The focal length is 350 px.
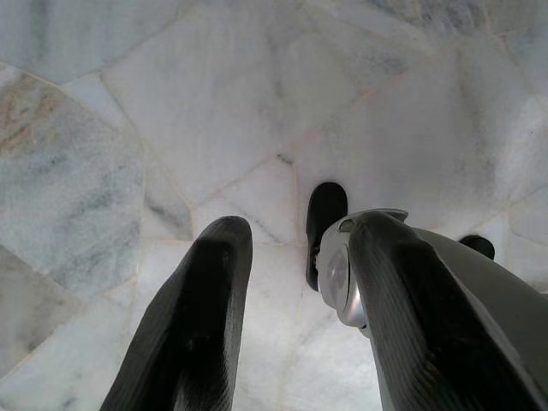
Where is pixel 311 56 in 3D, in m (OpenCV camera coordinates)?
(0.067, -0.271, 0.638)

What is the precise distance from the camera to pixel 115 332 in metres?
0.68

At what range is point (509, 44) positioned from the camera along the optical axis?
628mm

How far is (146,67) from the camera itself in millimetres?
650

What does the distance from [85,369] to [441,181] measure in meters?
0.77

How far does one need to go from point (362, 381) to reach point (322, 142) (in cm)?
45.6

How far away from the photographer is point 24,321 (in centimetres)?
68.9

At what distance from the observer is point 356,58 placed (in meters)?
0.64

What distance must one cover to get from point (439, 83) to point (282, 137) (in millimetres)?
300

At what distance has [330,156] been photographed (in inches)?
25.15

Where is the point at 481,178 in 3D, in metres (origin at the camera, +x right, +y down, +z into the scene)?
(0.377, -0.048, 0.634)

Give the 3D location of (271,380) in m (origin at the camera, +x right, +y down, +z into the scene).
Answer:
(-0.005, 0.335, 0.668)

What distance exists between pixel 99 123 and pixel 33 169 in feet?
0.52

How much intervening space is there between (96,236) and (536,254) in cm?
81.9

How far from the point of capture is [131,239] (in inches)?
26.31

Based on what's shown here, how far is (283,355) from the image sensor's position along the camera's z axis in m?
0.66

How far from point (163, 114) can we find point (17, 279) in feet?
1.42

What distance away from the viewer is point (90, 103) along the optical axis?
25.97 inches
